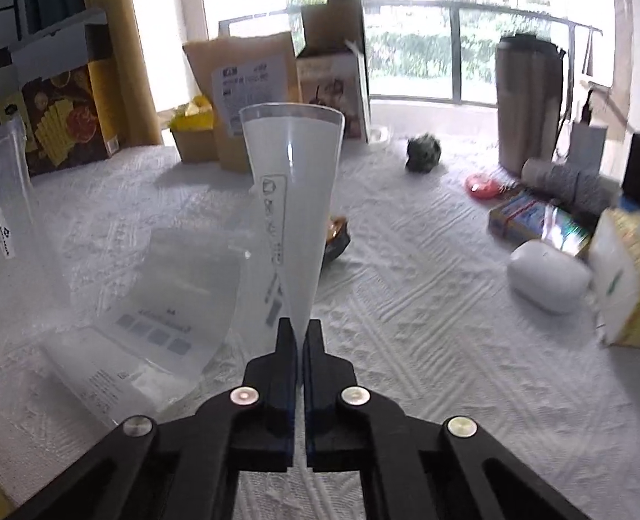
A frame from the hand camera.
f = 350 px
1. Which of these two is further from the camera: the surface at (384, 149), the surface at (19, 340)?
The surface at (384, 149).
2. How far off is the surface at (384, 342) from whoever took this picture?
19.5 cm.
3. Estimate, in the real 3D scene, the distance from the surface at (389, 92) to the surface at (538, 278).
214.7 cm.
4. Say whether the surface at (389, 92) is located less than 91 cm from the camera that shot this.
Nope.
5. Using depth, how far is the surface at (568, 100) from the surface at (429, 107)?
183.3 cm.
